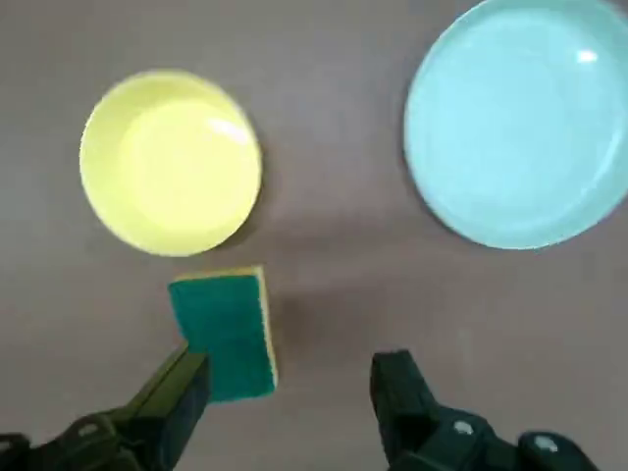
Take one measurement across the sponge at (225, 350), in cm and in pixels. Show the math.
True span: about 10.0 cm
Opposite edges: (214, 273), (232, 399)
Apparent span = sqrt((232 - 214)^2 + (399 - 273)^2) = 127 px
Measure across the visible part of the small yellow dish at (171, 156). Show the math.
True span: about 12.1 cm
Opposite edges: (130, 243), (210, 83)
Apparent span = sqrt((210 - 130)^2 + (243 - 83)^2) = 179 px
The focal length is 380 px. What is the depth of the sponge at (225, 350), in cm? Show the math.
Distance from the camera = focal length * true span / apparent span = 380 * 10.0 / 127 = 29.9 cm
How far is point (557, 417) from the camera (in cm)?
33.8
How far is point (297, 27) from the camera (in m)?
0.278
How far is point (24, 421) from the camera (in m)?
0.328
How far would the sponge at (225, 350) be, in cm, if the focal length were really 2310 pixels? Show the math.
Distance from the camera = focal length * true span / apparent span = 2310 * 10.0 / 127 = 181.9 cm
